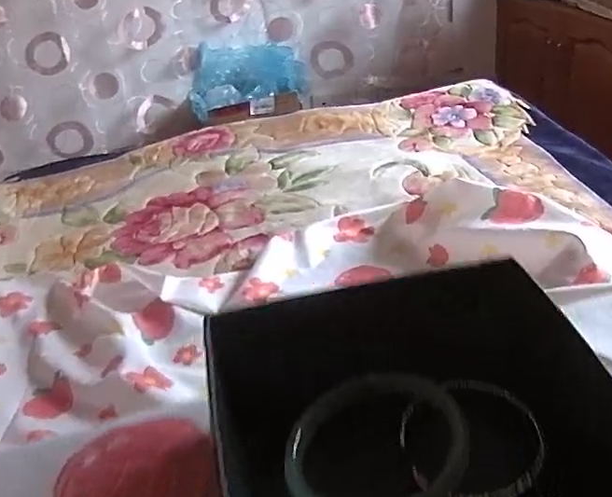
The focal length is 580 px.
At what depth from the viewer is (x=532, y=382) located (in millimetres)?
209

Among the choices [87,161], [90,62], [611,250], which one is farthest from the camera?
[90,62]

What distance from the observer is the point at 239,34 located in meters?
1.909

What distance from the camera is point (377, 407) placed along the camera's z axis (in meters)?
0.228

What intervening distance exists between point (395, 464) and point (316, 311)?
67 mm

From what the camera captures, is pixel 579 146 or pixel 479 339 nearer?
pixel 479 339

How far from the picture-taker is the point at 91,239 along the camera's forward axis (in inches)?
39.78

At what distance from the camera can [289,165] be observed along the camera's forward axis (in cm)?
115.5

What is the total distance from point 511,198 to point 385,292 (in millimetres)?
597

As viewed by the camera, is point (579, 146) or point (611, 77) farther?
point (611, 77)

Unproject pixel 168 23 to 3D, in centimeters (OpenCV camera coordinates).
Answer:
(-47.3, -77.5, 181.2)

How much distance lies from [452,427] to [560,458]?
0.044m

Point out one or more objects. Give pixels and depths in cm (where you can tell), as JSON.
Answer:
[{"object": "green jade bangle", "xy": [375, 463]}, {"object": "black open box", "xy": [608, 449], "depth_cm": 16.0}, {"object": "floral blanket", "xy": [207, 198], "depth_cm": 108.7}, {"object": "thin dark bangle", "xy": [492, 445]}]

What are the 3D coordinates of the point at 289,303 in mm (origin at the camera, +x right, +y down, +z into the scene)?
(-6, 21, 215)

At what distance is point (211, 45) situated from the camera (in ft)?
6.228

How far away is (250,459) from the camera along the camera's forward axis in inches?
8.44

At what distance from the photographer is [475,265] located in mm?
223

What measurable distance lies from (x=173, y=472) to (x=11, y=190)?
1.161 metres
